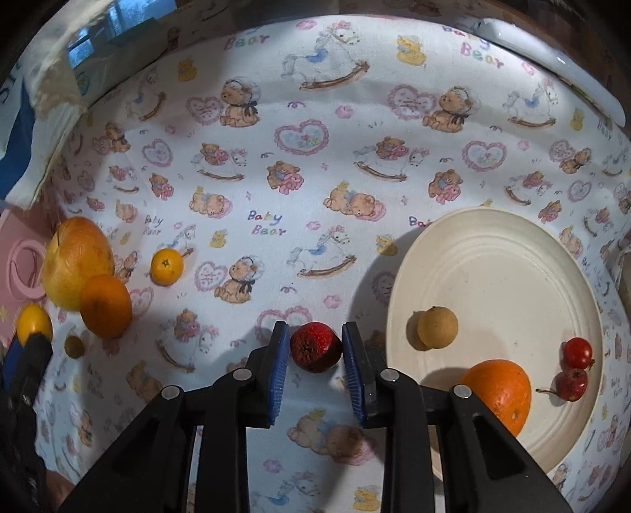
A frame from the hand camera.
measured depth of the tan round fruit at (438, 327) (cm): 11.1
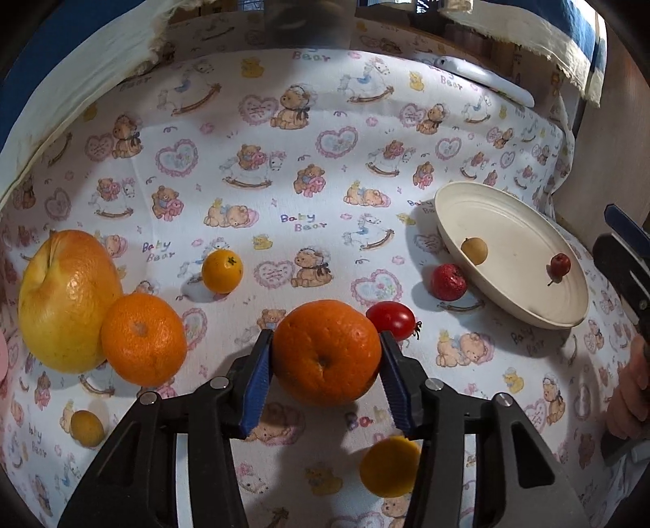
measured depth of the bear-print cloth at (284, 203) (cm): 21.9
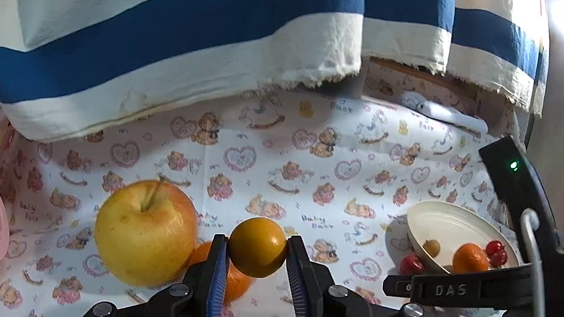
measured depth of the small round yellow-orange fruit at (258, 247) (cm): 10.6
